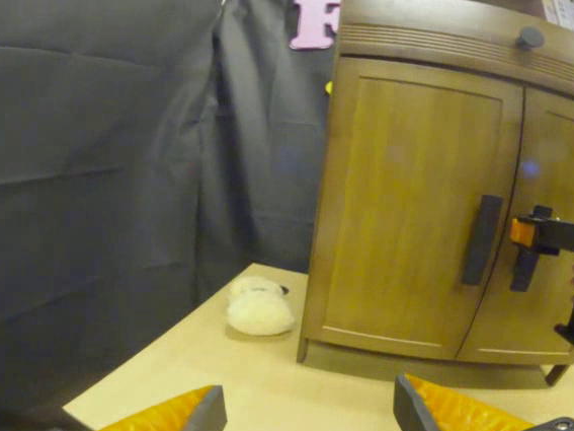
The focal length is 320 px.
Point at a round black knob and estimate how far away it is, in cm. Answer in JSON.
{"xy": [527, 40], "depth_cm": 32.1}
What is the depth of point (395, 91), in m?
0.42
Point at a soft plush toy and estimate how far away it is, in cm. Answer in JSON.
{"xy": [258, 313], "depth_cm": 68.4}
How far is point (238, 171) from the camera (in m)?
1.40
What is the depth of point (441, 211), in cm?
45.9
